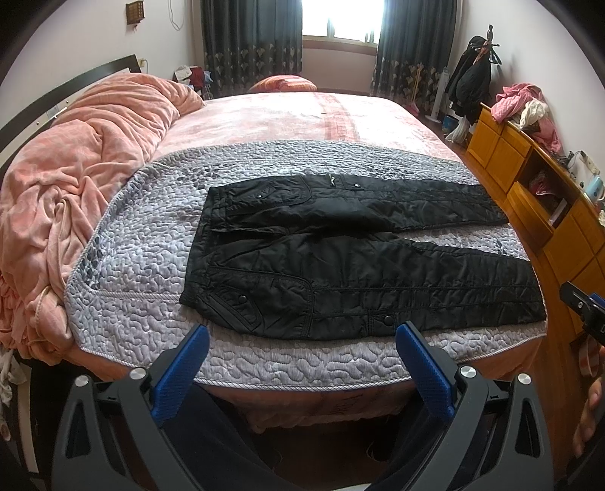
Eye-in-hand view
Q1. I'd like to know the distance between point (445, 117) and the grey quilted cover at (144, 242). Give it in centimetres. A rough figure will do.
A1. approx. 354 centimeters

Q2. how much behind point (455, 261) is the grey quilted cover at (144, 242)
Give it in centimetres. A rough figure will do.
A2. approx. 8 centimeters

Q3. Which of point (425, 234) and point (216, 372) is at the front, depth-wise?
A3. point (216, 372)

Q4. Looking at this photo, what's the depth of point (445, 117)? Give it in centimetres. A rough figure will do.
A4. approx. 230 centimeters

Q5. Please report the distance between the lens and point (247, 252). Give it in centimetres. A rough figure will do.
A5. approx. 42 centimeters

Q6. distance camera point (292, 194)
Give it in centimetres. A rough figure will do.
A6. approx. 48 centimeters

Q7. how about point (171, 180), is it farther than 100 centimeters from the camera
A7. no

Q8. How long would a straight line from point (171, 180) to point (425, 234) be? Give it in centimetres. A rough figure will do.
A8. approx. 74 centimeters

